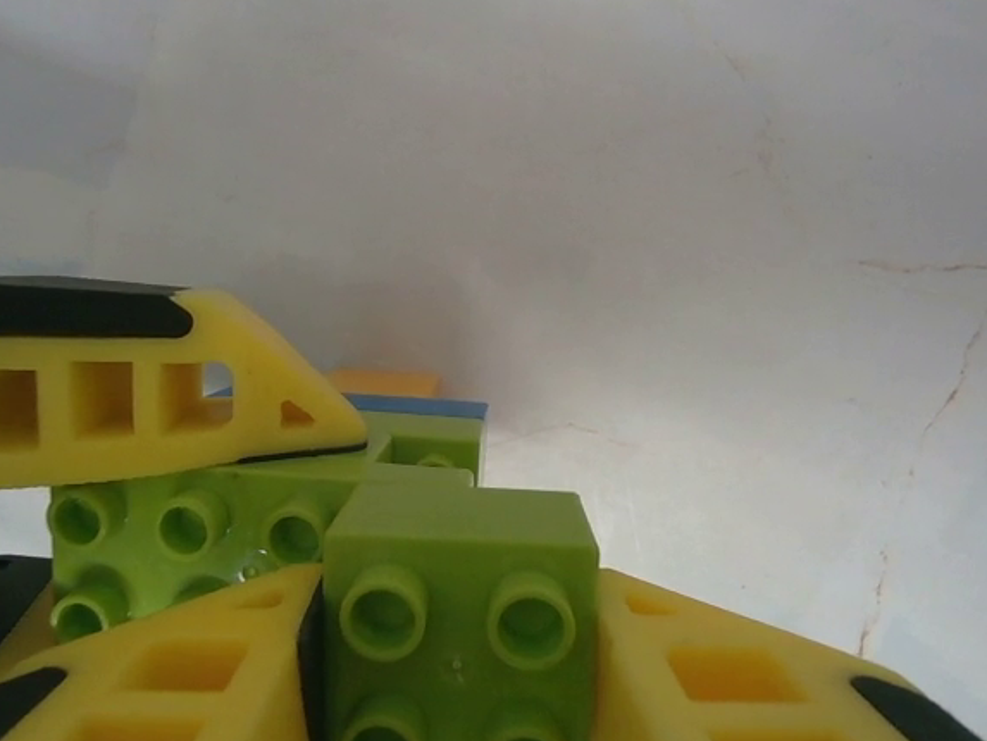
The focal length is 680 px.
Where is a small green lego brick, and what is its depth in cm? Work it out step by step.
Pixel: (459, 588)
Opposite edges: (328, 626), (595, 626)
Apparent size = 595 - 328 = 267 px
Physical size: about 3.1 cm
Distance from the camera = focal length * physical size / apparent size = 680 * 3.1 / 267 = 7.9 cm
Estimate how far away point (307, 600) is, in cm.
7.9
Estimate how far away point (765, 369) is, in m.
0.187
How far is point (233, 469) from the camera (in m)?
0.098
